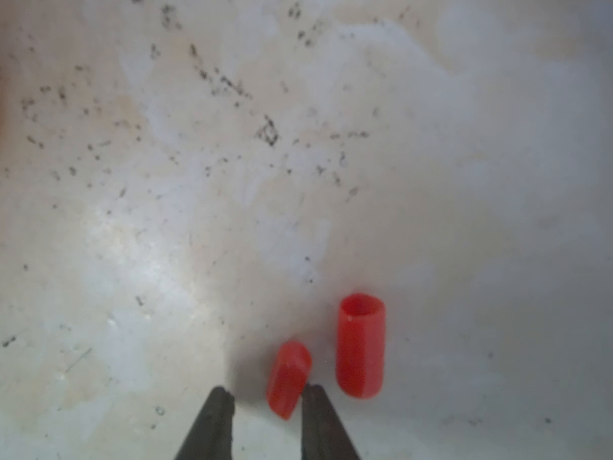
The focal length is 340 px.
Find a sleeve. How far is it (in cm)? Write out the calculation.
Position in the image: (288, 377)
Edges: (275, 412), (300, 343)
Size in the image = √((300 − 275)² + (412 − 343)²) = 73 px
Actual size ≈ 1.9 cm
Depth = focal length × actual size / size in the image = 340 × 1.9 / 73 = 8.8 cm
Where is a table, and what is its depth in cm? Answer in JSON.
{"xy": [474, 139], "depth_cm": 7.8}
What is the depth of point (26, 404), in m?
0.111
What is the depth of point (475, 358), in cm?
9.2
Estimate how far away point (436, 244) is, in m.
0.085
